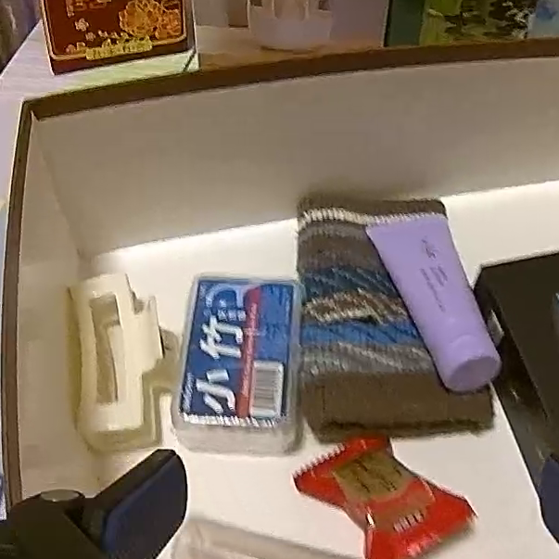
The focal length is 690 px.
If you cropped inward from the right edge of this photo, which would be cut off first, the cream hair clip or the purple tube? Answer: the purple tube
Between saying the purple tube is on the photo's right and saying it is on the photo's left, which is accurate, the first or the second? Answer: the first
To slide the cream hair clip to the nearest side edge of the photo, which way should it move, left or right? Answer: left
